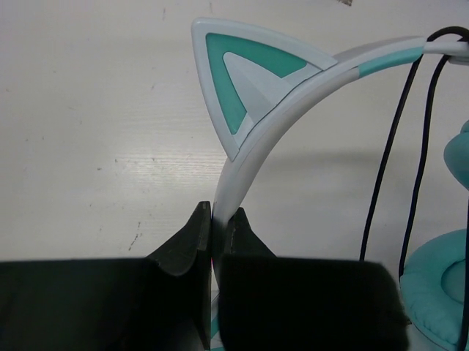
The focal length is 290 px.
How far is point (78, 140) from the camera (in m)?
0.385
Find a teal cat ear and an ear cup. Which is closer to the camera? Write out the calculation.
Teal cat ear: pixel (250, 65), depth ≈ 10.1 cm
Ear cup: pixel (456, 150), depth ≈ 14.0 cm
Depths: 10.1 < 14.0
Answer: teal cat ear
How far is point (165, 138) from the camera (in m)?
0.381
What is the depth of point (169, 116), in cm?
38.1
